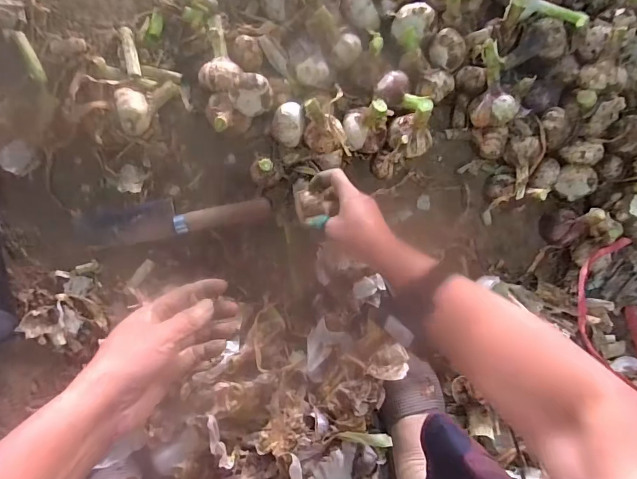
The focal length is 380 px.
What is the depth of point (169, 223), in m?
0.476
